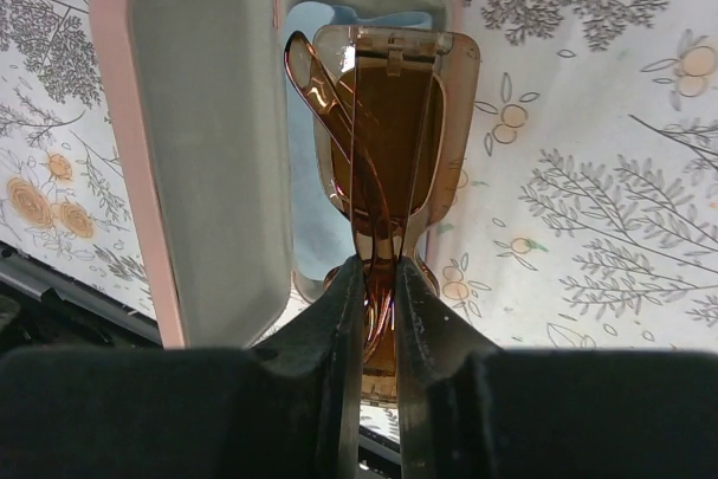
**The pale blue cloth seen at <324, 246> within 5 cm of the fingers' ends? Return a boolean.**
false

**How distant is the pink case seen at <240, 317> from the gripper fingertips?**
about 8.9 cm

